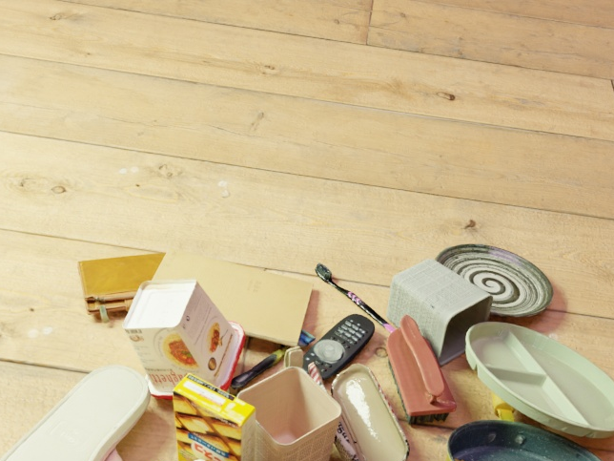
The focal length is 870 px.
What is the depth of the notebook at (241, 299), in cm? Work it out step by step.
Edge pixels: (153, 275), (305, 316)
Actual span across the view: about 21.1 cm
Span in the image = sqrt((305 - 153)^2 + (316 - 275)^2) = 157 px
Depth = focal length * actual span / span in the image = 870 * 21.1 / 157 = 116.9 cm
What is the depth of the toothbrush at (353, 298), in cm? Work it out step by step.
Edge pixels: (315, 266), (390, 331)
Actual span across the view: about 14.0 cm
Span in the image = sqrt((390 - 315)^2 + (331 - 266)^2) = 99 px
Depth = focal length * actual span / span in the image = 870 * 14.0 / 99 = 123.0 cm
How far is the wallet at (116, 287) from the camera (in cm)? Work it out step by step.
Edge pixels: (77, 264), (160, 263)
Actual span across the view: about 11.2 cm
Span in the image = sqrt((160 - 77)^2 + (264 - 263)^2) = 83 px
Depth = focal length * actual span / span in the image = 870 * 11.2 / 83 = 117.4 cm
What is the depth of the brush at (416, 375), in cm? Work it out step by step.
Edge pixels: (401, 318), (444, 420)
Actual span across the view: about 14.0 cm
Span in the image = sqrt((444 - 401)^2 + (420 - 318)^2) = 111 px
Depth = focal length * actual span / span in the image = 870 * 14.0 / 111 = 109.7 cm
